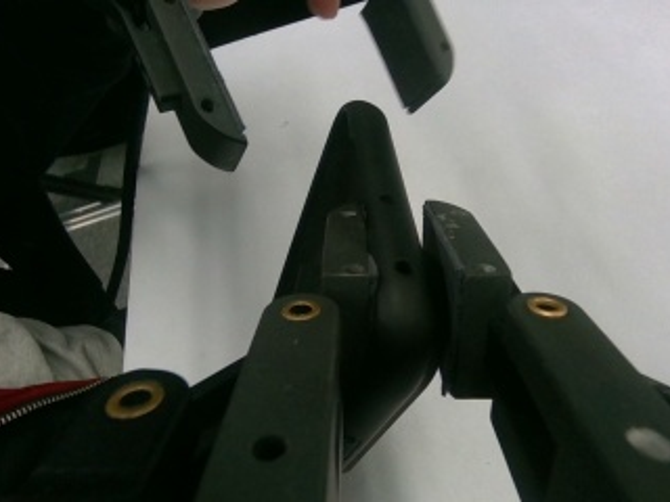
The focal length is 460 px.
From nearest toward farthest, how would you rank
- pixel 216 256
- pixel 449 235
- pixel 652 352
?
pixel 449 235 → pixel 652 352 → pixel 216 256

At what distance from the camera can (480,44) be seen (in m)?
0.38

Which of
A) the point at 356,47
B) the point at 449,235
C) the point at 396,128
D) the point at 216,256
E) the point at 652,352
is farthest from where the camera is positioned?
the point at 356,47

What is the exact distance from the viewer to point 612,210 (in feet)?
0.86

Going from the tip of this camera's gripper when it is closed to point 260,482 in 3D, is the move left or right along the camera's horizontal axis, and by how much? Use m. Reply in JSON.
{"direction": "left", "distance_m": 0.023}

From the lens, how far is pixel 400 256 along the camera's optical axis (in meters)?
0.09

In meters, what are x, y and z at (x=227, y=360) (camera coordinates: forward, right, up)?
(0.271, -0.063, -0.064)

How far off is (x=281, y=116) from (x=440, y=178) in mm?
155

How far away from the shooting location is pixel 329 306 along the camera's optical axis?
72 millimetres

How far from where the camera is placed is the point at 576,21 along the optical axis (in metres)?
0.37

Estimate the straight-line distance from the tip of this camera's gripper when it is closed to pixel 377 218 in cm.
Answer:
2.0

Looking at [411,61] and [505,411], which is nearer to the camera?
[505,411]

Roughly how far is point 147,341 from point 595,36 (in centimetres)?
40.7

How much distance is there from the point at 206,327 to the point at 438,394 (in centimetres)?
14.7

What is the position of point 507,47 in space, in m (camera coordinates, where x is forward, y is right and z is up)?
(0.373, 0.146, 0.172)

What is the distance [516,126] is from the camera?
0.32m

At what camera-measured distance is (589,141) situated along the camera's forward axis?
29.7 cm

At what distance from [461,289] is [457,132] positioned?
0.930 feet

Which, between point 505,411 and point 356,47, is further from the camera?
point 356,47

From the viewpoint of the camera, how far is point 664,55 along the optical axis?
325mm

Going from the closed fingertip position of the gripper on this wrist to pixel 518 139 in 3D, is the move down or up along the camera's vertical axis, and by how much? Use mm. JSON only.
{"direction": "up", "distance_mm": 86}

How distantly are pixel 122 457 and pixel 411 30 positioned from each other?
132 mm

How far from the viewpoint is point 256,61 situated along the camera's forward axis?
445 mm

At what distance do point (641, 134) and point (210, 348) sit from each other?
0.31 metres

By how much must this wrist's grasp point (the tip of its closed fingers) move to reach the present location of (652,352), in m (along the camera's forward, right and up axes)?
(0.102, 0.141, -0.044)

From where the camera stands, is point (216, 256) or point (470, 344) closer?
point (470, 344)

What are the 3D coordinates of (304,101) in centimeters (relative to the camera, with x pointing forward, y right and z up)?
(39.2, -2.5, 12.8)
